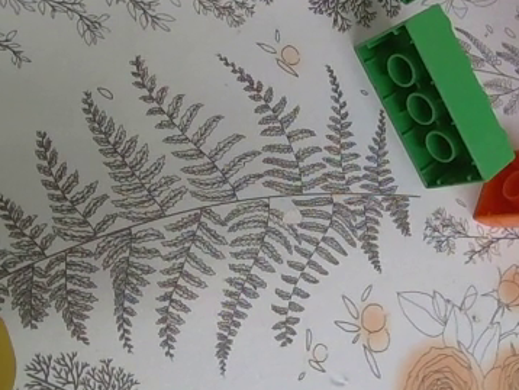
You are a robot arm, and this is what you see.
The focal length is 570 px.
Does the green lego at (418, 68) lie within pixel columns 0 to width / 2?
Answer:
no
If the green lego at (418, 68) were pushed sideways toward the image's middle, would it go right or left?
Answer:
left
